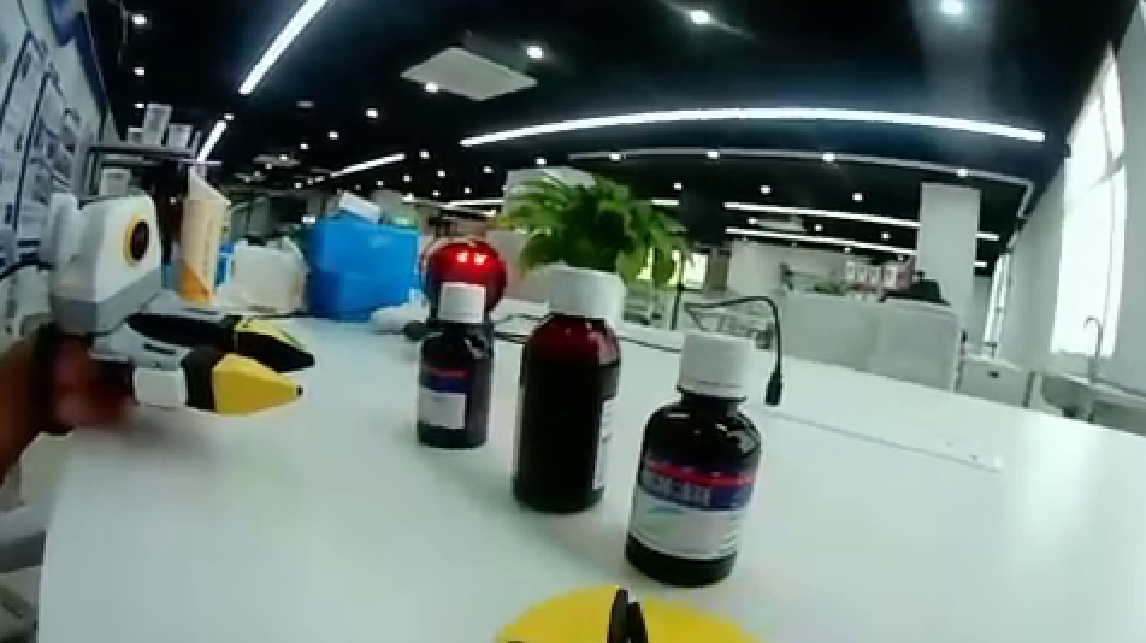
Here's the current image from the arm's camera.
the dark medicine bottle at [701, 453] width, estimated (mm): 44
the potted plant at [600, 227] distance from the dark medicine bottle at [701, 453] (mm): 802
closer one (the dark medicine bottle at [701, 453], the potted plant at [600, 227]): dark medicine bottle
